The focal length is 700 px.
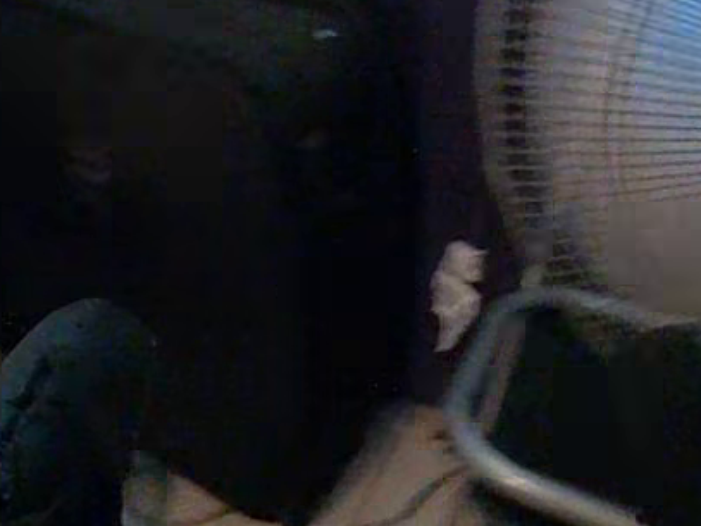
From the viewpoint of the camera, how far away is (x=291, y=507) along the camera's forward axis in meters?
0.817

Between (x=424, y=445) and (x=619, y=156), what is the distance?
646 millimetres

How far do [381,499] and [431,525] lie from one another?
0.071 m

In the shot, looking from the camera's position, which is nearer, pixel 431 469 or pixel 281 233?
pixel 281 233

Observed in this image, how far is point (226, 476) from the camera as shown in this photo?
0.814m

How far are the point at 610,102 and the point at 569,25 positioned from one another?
0.047 meters

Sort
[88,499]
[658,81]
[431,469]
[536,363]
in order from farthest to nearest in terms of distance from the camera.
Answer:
[431,469]
[536,363]
[658,81]
[88,499]

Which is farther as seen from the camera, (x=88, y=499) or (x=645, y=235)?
(x=645, y=235)

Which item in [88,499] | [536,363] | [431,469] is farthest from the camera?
[431,469]

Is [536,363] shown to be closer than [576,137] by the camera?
No

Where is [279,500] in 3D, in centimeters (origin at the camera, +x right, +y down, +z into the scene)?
(-8.2, 27.6, 80.3)

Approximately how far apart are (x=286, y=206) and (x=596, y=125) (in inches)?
10.60

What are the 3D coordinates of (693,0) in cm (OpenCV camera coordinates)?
(16.5, -12.6, 34.2)

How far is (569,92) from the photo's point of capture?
1.277 feet

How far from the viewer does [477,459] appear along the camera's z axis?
0.461 m

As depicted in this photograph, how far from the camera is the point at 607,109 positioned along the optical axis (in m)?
0.380

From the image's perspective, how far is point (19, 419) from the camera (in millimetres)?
67

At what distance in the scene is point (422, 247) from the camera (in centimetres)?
77.7

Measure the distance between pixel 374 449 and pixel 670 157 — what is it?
2.196 ft

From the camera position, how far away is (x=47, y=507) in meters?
0.065

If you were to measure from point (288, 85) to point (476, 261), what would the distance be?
295 millimetres

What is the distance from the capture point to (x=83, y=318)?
0.086m

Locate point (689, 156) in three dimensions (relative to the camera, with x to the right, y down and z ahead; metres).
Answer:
(0.174, -0.055, 0.363)
